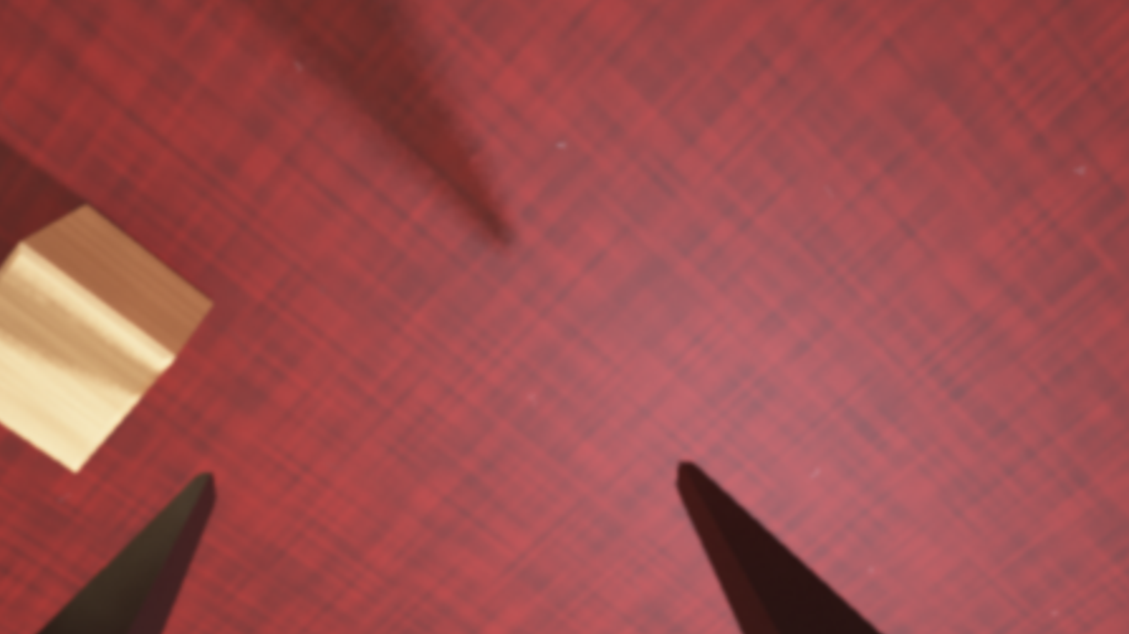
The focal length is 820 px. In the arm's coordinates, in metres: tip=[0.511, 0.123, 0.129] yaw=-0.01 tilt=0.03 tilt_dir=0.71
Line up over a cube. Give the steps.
Cube: at (69, 334)
Spot straight below the gripper: (440, 364)
Error right in the image ≈ -0.059 m
Error up in the image ≈ 0.019 m
Image right, in the arm's axes = (cos(yaw), sin(yaw)) = (cos(-0.01), sin(-0.01)) = (1.000, -0.010)
Image up, in the arm's axes = (-sin(yaw), cos(yaw)) = (0.010, 1.000)
Move = error right × image right + error up × image up = -0.059 × (1.000, -0.010) + 0.019 × (0.010, 1.000) = (-0.059, 0.020) m
Goal = tip + move = (0.511, 0.123) + (-0.059, 0.020) = (0.452, 0.143) m
Distance to move = √((-0.059)² + 0.020²) = 0.062 m
Lined up to begin with (within 0.02 m)? 0.062 ≥ 0.02, so no
